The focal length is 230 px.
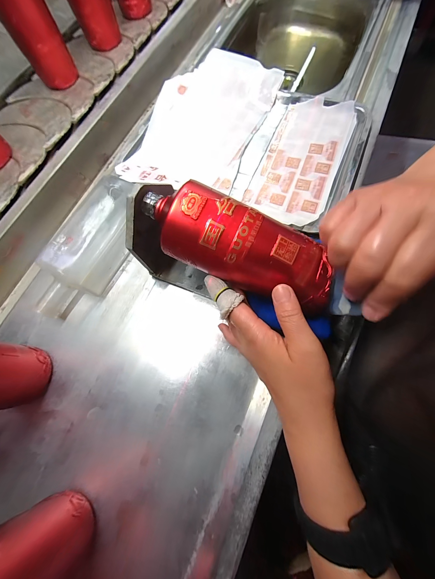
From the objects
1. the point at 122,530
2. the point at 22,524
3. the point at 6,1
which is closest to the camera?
the point at 22,524

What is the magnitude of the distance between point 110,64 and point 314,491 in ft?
2.495

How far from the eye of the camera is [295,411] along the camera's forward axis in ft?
0.616

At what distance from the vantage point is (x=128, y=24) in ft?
1.712

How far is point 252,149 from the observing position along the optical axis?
0.403 meters

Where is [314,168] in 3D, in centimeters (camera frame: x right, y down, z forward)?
(16.1, -20.2, 37.7)

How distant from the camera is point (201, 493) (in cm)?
25.1

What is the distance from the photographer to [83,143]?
415 millimetres

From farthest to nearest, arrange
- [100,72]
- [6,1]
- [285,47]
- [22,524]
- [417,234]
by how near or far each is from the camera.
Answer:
[285,47] > [100,72] > [6,1] > [22,524] > [417,234]

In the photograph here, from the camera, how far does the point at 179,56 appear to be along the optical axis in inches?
21.15

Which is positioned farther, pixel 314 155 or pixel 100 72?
pixel 100 72

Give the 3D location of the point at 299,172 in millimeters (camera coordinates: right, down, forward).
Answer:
(137, -196, 379)

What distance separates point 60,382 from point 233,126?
509mm

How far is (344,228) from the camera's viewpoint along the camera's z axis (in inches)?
6.16

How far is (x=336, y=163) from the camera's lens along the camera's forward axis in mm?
372

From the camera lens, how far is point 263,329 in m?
0.207

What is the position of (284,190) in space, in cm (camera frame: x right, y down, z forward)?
(10.9, -16.1, 36.9)

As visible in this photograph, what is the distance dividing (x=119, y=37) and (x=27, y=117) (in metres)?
0.274

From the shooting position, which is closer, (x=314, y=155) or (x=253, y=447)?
(x=253, y=447)

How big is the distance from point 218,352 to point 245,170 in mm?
309

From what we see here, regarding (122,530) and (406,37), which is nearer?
(122,530)

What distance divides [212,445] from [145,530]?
106 millimetres
